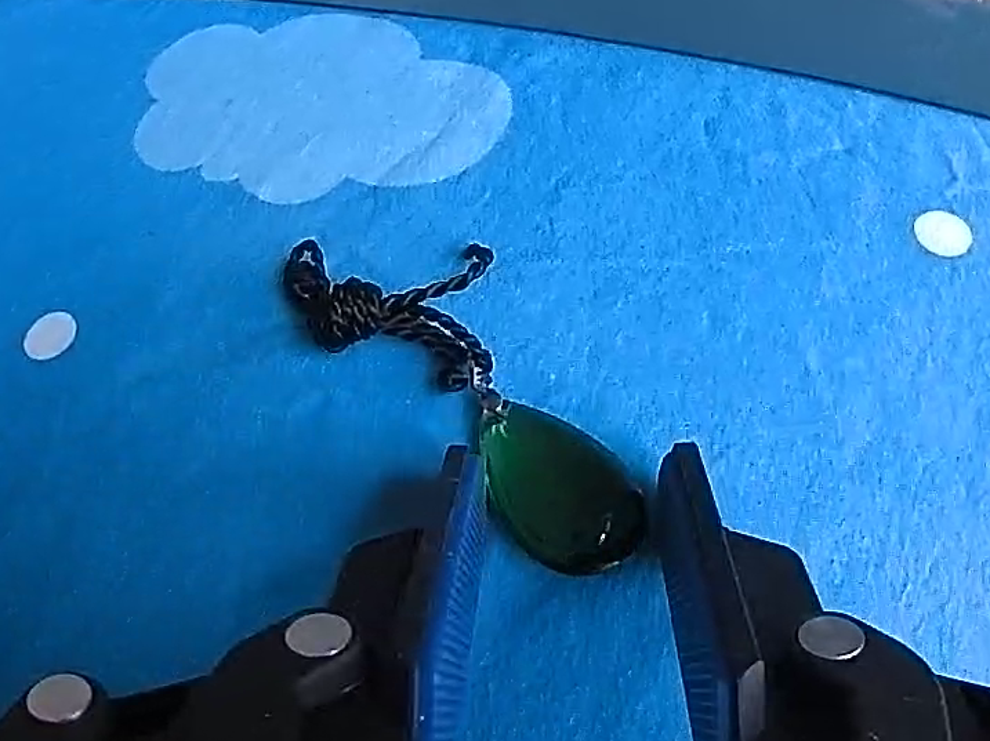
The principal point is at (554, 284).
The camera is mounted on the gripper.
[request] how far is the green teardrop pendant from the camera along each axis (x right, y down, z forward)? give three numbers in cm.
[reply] (0.0, 3.4, 12.7)
